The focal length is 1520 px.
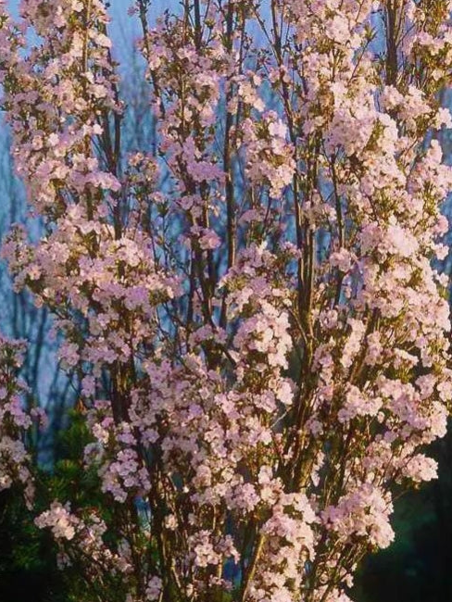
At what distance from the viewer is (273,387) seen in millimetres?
5772

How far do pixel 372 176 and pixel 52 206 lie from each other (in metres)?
1.27

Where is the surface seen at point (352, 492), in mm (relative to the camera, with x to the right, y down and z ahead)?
(504, 762, 6115)

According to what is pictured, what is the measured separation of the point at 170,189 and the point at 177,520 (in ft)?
4.61

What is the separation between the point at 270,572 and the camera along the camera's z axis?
595cm

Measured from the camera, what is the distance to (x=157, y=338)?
5993mm

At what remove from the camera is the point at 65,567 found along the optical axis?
6427 mm

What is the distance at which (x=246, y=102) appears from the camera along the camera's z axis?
6.11 meters

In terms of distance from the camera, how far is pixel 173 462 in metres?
5.94

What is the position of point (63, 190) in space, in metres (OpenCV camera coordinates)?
(-0.65, -0.44, 6.07)

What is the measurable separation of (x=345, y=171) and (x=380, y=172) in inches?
6.5

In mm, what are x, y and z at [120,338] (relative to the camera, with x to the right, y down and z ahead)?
(-402, 143, 5815)

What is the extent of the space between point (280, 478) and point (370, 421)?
17.3 inches

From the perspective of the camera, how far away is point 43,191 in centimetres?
593

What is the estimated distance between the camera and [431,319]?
19.8 ft

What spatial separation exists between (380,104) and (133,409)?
5.39ft

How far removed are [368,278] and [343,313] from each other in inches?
12.5

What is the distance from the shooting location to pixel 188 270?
6280 mm
